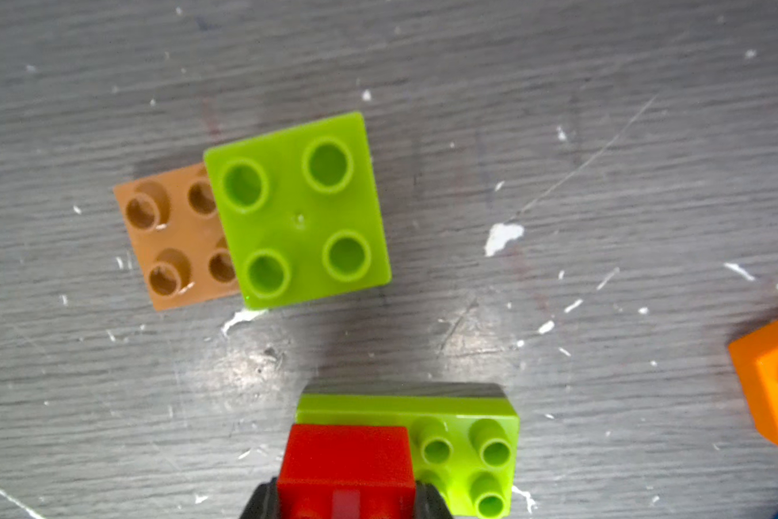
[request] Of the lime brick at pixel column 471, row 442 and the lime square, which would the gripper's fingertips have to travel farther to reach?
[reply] the lime square
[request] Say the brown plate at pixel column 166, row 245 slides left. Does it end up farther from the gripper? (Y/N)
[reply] Y
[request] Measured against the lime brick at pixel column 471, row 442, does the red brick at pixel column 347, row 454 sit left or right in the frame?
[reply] left
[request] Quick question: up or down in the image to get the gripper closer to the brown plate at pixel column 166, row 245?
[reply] up
